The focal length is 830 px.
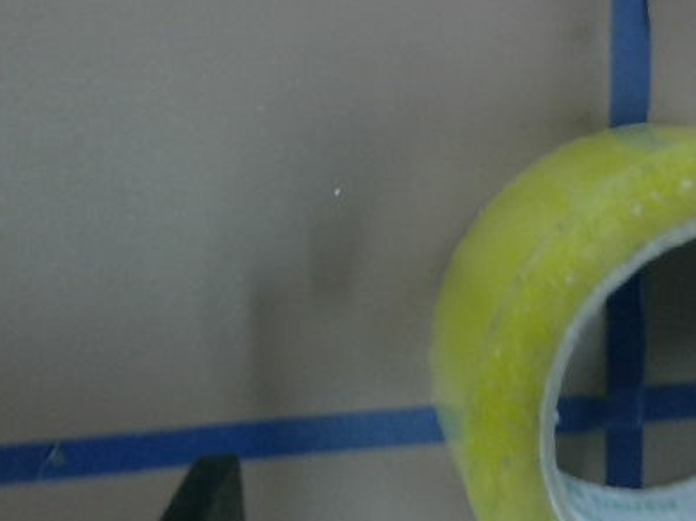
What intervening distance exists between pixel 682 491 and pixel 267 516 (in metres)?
0.106

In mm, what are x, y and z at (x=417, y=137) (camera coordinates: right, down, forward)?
(16, -28, 191)

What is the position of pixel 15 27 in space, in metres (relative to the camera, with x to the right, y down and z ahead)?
(-0.070, -0.049, 0.184)

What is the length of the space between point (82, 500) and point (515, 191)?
12.6cm

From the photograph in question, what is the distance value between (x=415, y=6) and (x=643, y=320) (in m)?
0.094

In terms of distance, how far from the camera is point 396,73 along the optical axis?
188mm

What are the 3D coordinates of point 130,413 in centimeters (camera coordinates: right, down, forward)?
(-5.1, 3.6, 20.1)

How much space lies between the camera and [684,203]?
14.9 cm

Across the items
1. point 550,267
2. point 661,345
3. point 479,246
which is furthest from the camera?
point 661,345

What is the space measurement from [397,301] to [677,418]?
7.9 centimetres

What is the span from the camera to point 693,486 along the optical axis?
0.208 meters

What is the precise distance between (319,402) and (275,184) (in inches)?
2.11

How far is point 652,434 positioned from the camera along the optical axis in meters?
0.207

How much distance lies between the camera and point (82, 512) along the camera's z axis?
20.5 cm

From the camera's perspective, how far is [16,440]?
0.201 m

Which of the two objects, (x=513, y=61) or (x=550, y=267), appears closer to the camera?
(x=550, y=267)

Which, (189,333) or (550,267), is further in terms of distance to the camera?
(189,333)

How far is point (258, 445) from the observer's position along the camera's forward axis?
0.203 metres

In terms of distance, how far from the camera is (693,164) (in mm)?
148

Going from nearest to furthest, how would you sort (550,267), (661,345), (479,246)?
(550,267) < (479,246) < (661,345)

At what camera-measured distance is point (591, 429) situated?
0.206m

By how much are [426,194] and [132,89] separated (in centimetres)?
6.9
